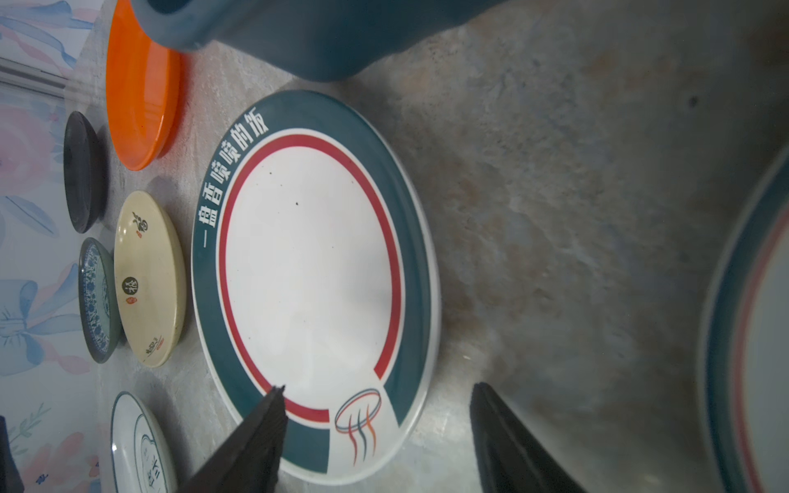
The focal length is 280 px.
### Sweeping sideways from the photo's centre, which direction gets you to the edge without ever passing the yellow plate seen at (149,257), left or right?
right

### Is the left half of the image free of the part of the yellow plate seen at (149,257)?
no

